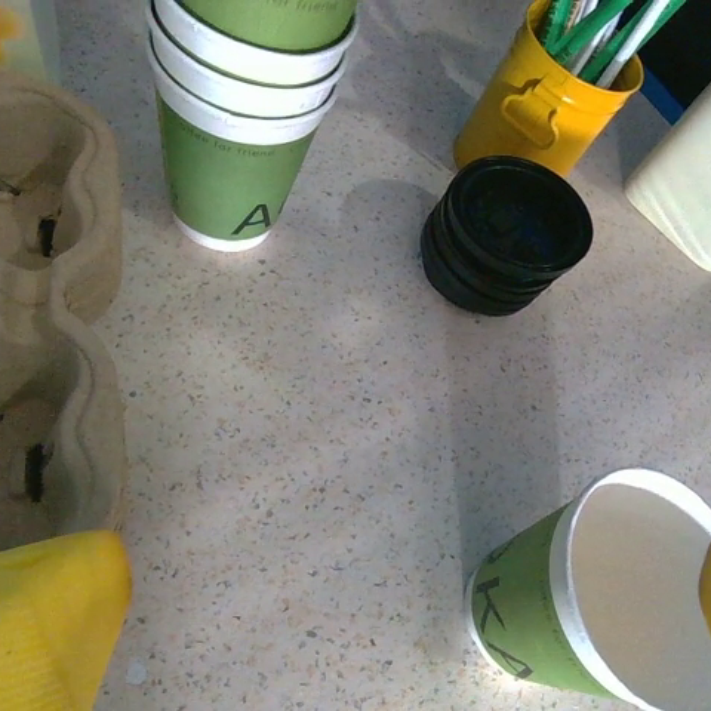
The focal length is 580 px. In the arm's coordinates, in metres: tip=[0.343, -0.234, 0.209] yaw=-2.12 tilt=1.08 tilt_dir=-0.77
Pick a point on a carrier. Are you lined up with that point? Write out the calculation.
Carrier: at (19, 341)
Spot straight below the gripper: (245, 657)
Error right in the image ~ -0.103 m
Error up in the image ~ 0.090 m
Image right, in the arm's axes = (cos(yaw), sin(yaw)) = (cos(-2.12), sin(-2.12)) = (-0.522, -0.853)
Image up, in the arm's axes = (-sin(yaw), cos(yaw)) = (0.853, -0.522)
Move = error right * image right + error up * image up = -0.103 * (-0.522, -0.853) + 0.090 * (0.853, -0.522) = (0.131, 0.041) m
Target = tip + move = (0.343, -0.234) + (0.131, 0.041) = (0.474, -0.193) m
Length of the move = sqrt(0.131**2 + 0.041**2) = 0.137 m
Lined up (within 0.02 m)? 0.137 >= 0.02, so no
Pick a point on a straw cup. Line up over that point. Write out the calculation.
Straw cup: at (538, 97)
Spot straight below the gripper: (245, 657)
Error right in the image ~ 0.124 m
Error up in the image ~ 0.322 m
Image right, in the arm's axes = (cos(yaw), sin(yaw)) = (cos(-2.12), sin(-2.12)) = (-0.522, -0.853)
Image up, in the arm's axes = (-sin(yaw), cos(yaw)) = (0.853, -0.522)
Move = error right * image right + error up * image up = 0.124 * (-0.522, -0.853) + 0.322 * (0.853, -0.522) = (0.210, -0.274) m
Target = tip + move = (0.343, -0.234) + (0.210, -0.274) = (0.553, -0.508) m
Length of the move = sqrt(0.210**2 + (-0.274)**2) = 0.345 m
Lined up before the move (within 0.02 m)? 0.345 >= 0.02, so no
